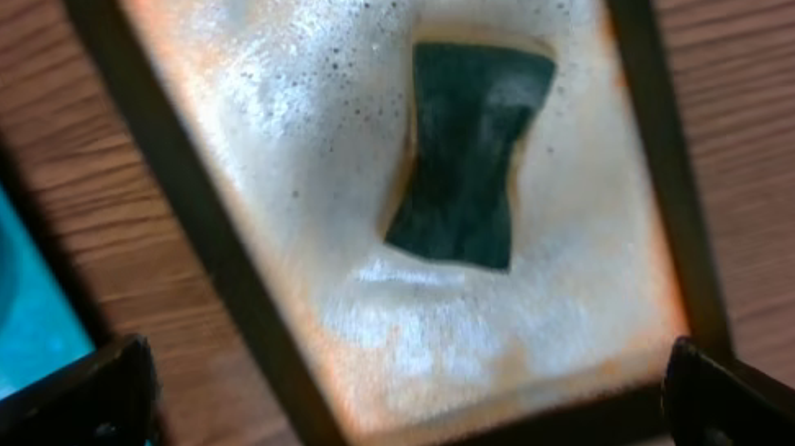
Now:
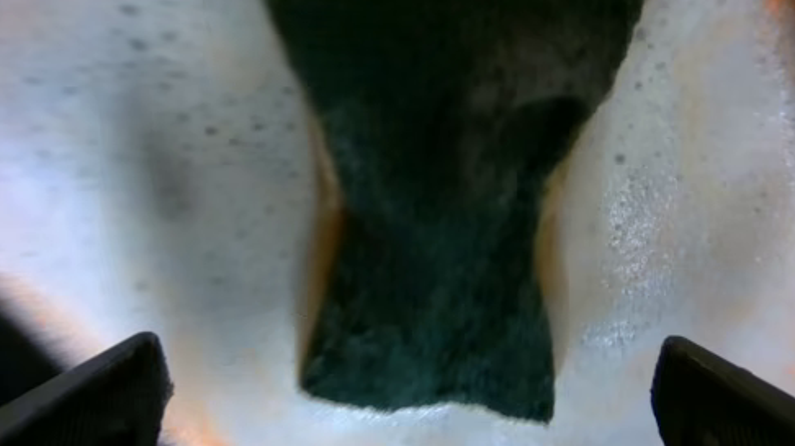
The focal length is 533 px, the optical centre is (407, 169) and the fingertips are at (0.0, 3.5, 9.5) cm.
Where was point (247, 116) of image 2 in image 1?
[377, 106]
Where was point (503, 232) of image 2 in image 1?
[494, 169]
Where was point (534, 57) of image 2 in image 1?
[514, 86]
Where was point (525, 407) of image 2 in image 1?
[495, 263]
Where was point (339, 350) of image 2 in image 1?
[410, 220]
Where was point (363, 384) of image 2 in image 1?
[419, 242]
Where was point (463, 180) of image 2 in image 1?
[481, 136]
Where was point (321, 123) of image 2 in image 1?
[417, 110]
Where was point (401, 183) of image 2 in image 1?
[453, 137]
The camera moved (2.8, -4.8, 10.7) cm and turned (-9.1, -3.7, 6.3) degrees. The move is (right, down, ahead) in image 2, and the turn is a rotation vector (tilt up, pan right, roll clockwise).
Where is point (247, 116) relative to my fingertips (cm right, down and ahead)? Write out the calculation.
Same point in image 1: (377, 106)
Lens distortion: small
Without the rotation = (377, 106) rotated by (9.1, 3.7, -6.3) degrees = (399, 20)
Disparity in x = 399 - 247 = 152 px
Pixels from centre = 399 - 407 = -8 px
Depth = (focal length · move right - pixels from centre · move ahead) / disparity = (533 · 2.8 - (-8) · 10.7) / 152 = (1492.4 - (-85.6)) / 152 = 1578 / 152 = 10.4 cm
Right of the camera = (x - centre x) · depth / focal length = (247 - 407) · 10.4 / 533 = -3.1 cm
Down from the camera = (y - centre y) · depth / focal length = (116 - 169) · 10.4 / 533 = -1.0 cm
Offset = (right, down, depth) - fingertips = (-3.1, -1.0, 10.4) - (0.0, 3.5, 9.5) = (-3.1, -4.5, 0.9) cm
If I closed now, would that point be between the fingertips? no
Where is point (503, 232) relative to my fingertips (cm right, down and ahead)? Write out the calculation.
Same point in image 1: (494, 169)
Lens distortion: small
Without the rotation = (494, 169) rotated by (9.1, 3.7, -6.3) degrees = (526, 71)
Disparity in y = 71 - 232 = -161 px
Pixels from centre = 71 - 169 = -98 px
Depth = (focal length · move down - pixels from centre · move ahead) / disparity = (533 · (-4.8) - (-98) · 10.7) / (-161) = (-2558.4 - (-1048.6)) / (-161) = -1509.8 / (-161) = 9.4 cm
Right of the camera = (x - centre x) · depth / focal length = (503 - 407) · 9.4 / 533 = 1.7 cm
Down from the camera = (y - centre y) · depth / focal length = (232 - 169) · 9.4 / 533 = 1.1 cm
Offset = (right, down, depth) - fingertips = (1.7, 1.1, 9.4) - (0.0, 3.5, 9.5) = (1.7, -2.4, -0.1) cm
If I closed now, would that point be between the fingertips? no
